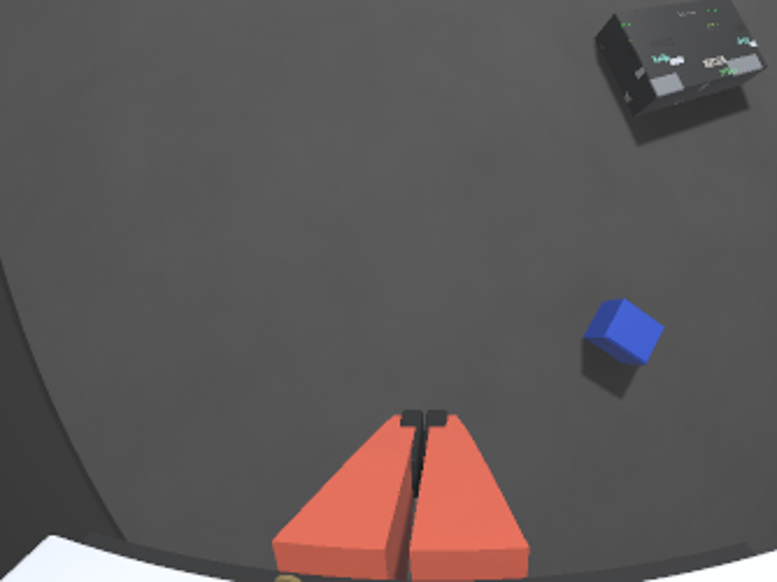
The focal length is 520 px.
For the jaws to reach the box at (x=678, y=52), they need to travel 162 mm to the right, 164 mm up and 188 mm forward.
To line up on the point at (x=720, y=61), the camera view shows the gripper should go up.
Right now, the block at (x=624, y=331) is 168 mm from the gripper tips.
The distance from the fingertips to the point at (x=724, y=303) is 269 mm.
The photo places the point at (x=203, y=399) at a depth of 262 mm.
Seen from the wrist camera, the point at (x=203, y=399) is offset from the fingertips by 133 mm to the left.
